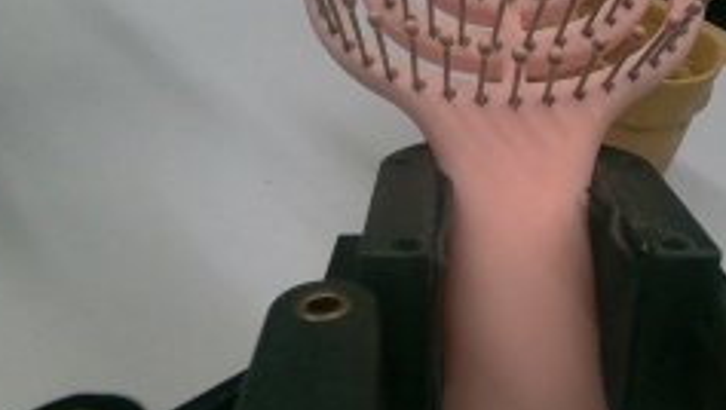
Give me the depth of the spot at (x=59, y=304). 8.3 inches
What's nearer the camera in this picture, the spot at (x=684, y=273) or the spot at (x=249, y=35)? the spot at (x=684, y=273)
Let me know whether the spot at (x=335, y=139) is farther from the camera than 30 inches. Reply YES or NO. NO
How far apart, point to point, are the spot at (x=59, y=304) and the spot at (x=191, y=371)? 1.8 inches
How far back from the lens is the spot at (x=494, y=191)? 3.4 inches
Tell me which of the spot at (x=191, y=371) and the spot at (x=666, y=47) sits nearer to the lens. the spot at (x=666, y=47)
